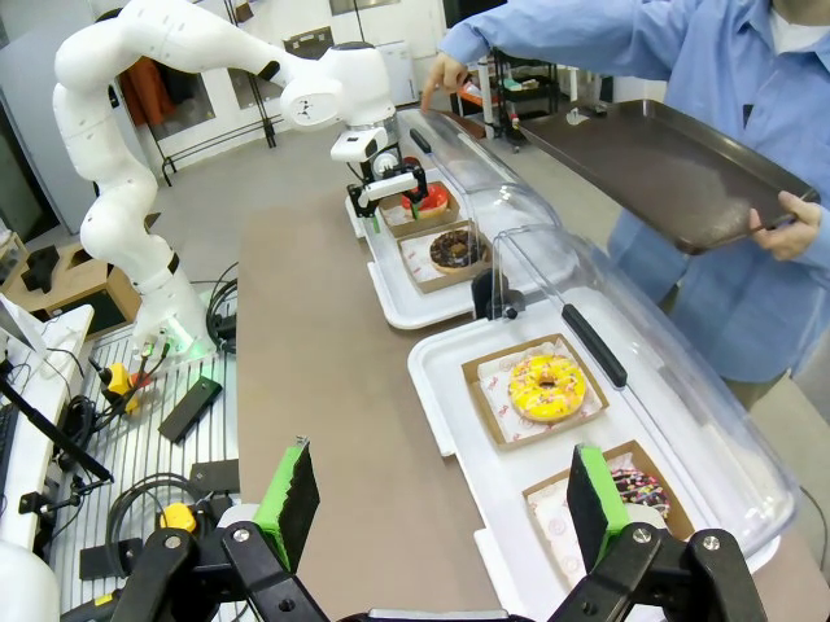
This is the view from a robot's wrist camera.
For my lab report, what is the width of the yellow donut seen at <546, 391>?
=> 0.093 m.
